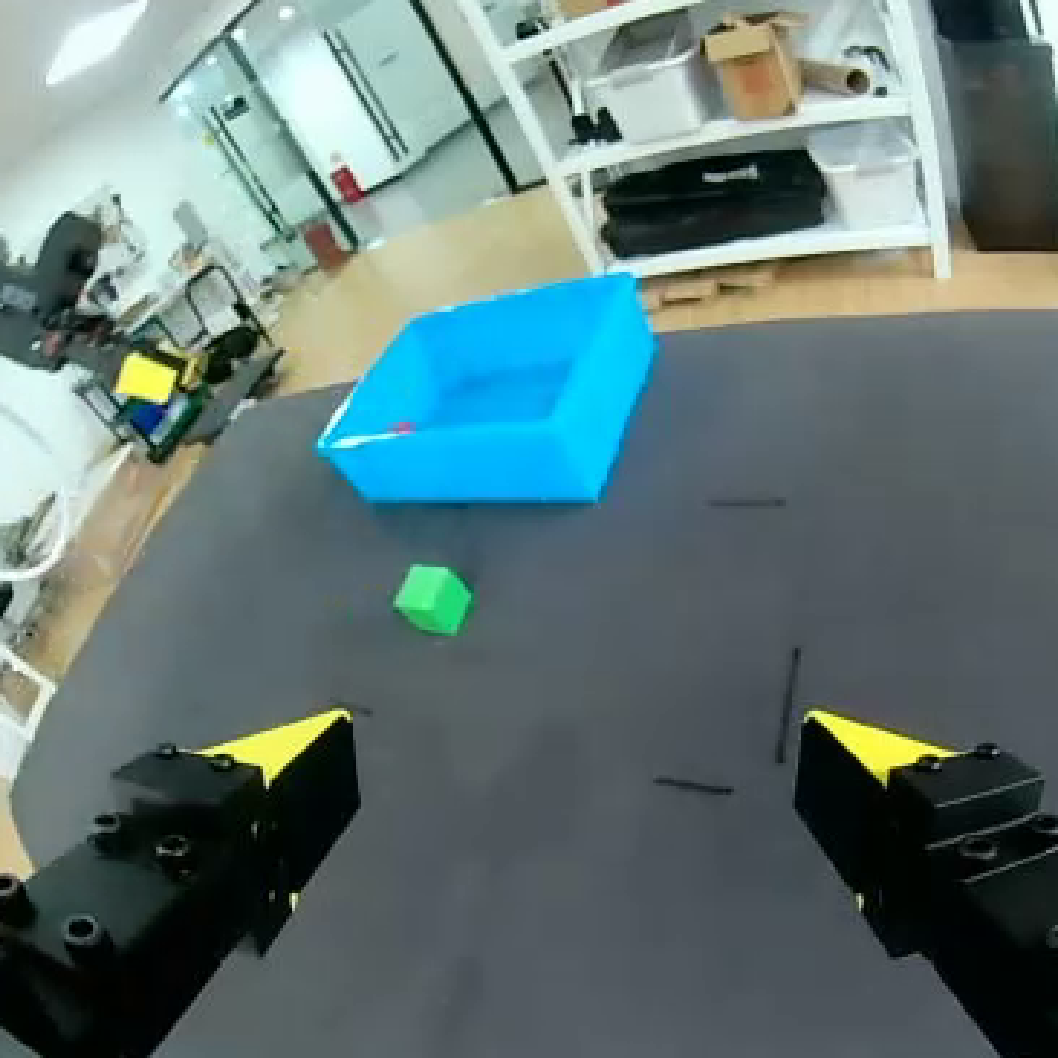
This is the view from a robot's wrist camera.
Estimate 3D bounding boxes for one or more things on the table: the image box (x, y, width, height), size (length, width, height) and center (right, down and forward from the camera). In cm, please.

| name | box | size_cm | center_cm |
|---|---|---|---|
| green cube | [393, 564, 81, 72] | [3.4, 3.3, 2.7] | [-5.8, 4.7, 37.4] |

